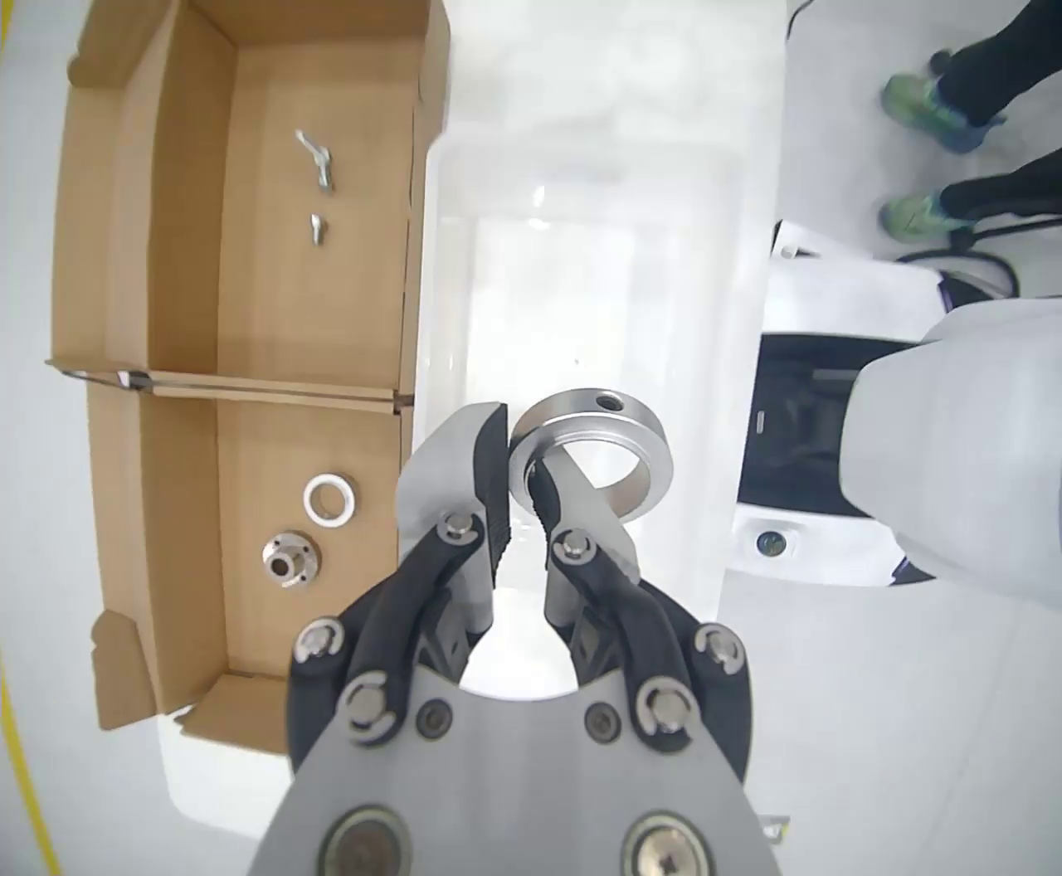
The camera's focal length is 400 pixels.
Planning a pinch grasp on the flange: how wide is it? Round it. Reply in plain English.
It measures about 0.06 m.
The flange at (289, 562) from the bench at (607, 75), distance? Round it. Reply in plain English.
Around 0.51 m, point to point.
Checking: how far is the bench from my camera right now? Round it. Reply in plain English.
Somewhere near 0.32 m.
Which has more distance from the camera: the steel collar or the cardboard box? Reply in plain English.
The cardboard box is farther.
